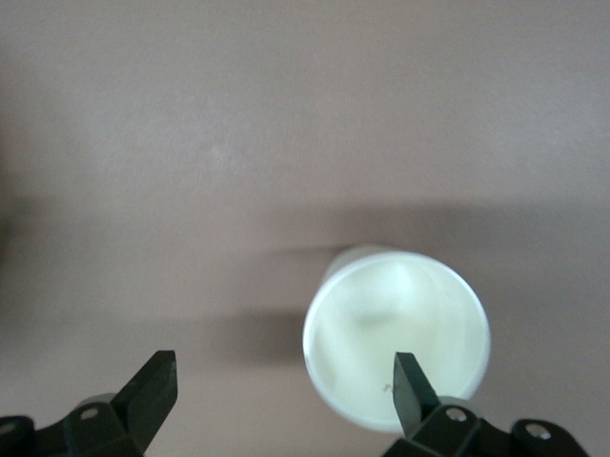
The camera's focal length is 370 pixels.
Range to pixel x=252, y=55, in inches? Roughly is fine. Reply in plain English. The camera is separated from pixel x=252, y=55 by 8 in.
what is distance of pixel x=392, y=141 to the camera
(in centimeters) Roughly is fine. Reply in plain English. In camera coordinates, pixel x=392, y=141 has a depth of 22 cm.
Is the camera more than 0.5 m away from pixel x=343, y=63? no
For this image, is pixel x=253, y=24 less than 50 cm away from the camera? yes
